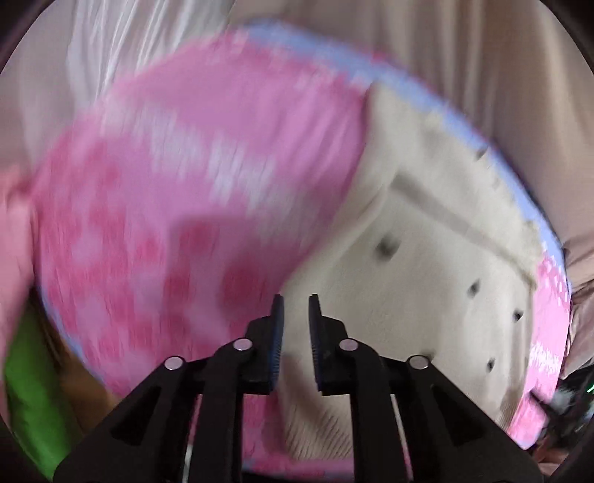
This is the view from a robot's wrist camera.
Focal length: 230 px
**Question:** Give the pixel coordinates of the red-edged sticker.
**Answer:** not in view

